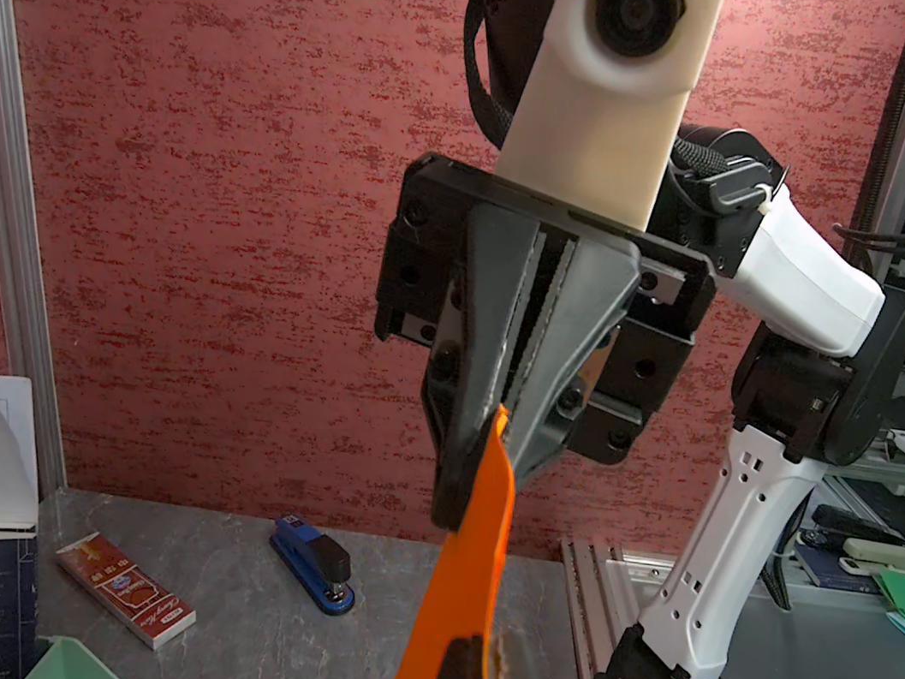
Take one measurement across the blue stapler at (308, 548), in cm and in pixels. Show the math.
Physical size ≈ 13.7 cm
Edge pixels: (284, 516), (352, 605)
Apparent size = √((352 − 284)² + (605 − 516)²) = 112 px
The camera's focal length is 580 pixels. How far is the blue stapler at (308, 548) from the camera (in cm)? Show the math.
Distance = focal length × physical size ÷ apparent size = 580 × 13.7 ÷ 112 = 70.9 cm
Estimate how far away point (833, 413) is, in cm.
42.0
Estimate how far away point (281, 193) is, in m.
0.70
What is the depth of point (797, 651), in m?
0.71
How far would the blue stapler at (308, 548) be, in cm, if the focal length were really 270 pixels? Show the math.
Distance = focal length × physical size ÷ apparent size = 270 × 13.7 ÷ 112 = 33.0 cm
